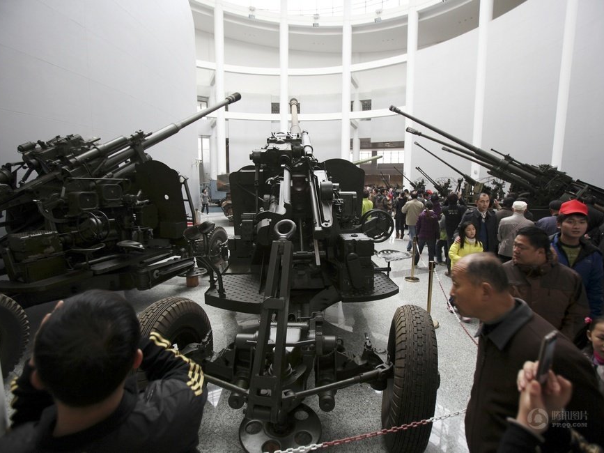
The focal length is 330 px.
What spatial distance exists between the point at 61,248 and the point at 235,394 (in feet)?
9.92

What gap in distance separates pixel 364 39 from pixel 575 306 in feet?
85.9

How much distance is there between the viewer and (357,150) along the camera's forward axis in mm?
24540

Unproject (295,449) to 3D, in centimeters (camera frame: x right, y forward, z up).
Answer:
(-3, 164, -111)

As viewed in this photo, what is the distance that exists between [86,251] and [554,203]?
21.2ft

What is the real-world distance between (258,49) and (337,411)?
91.8 feet

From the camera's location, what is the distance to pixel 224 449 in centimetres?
223

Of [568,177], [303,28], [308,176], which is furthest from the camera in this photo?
[303,28]

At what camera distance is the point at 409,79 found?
19039mm

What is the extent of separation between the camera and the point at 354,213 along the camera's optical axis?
15.2ft

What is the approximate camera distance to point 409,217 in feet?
26.8

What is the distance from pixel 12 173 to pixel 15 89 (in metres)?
2.12

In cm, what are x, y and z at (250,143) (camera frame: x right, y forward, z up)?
(-383, 2465, 622)

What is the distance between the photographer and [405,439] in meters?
1.98

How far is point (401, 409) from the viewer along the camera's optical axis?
6.38 ft

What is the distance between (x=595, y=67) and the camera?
8811mm

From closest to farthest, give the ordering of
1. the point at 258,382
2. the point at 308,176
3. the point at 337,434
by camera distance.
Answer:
the point at 258,382
the point at 337,434
the point at 308,176

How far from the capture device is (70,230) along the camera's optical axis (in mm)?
4114

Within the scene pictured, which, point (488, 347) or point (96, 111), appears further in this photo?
point (96, 111)

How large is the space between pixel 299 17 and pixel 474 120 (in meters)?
14.5

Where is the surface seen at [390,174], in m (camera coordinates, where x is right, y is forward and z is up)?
(7.23, 26.66, 4.23)

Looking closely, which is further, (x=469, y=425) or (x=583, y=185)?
(x=583, y=185)

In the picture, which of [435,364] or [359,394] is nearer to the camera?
[435,364]
